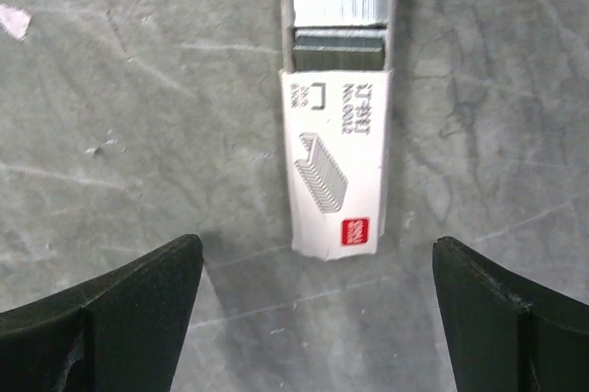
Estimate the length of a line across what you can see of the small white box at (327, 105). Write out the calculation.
Physical span ≈ 3.0 cm
Endpoints: (283, 105), (389, 106)
Apparent span = √((389 - 283)² + (106 - 105)²) = 106 px
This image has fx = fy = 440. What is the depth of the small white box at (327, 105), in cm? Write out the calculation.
Depth = focal length · physical span / apparent span = 440 · 3.0 / 106 = 12.5 cm
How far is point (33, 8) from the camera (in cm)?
12.9
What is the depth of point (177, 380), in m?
0.18
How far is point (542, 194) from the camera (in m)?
0.15
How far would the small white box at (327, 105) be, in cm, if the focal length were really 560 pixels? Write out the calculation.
Depth = focal length · physical span / apparent span = 560 · 3.0 / 106 = 15.8 cm
